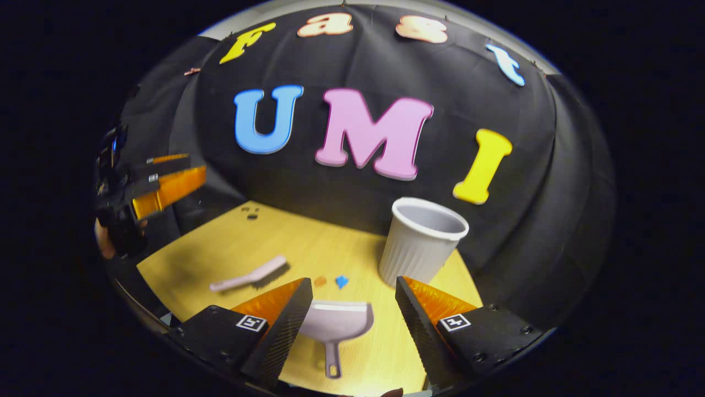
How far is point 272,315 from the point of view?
0.072 meters

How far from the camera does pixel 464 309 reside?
0.232 feet

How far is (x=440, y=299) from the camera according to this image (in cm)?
9.0

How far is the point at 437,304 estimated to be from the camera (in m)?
0.085

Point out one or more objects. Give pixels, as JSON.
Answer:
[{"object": "pale dustpan", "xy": [334, 325]}, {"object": "desk", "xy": [220, 248]}, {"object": "broom", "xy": [251, 278]}, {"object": "white ribbed bin", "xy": [420, 241]}]

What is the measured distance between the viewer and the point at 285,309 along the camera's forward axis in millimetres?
83

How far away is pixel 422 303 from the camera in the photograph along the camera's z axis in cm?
8.9
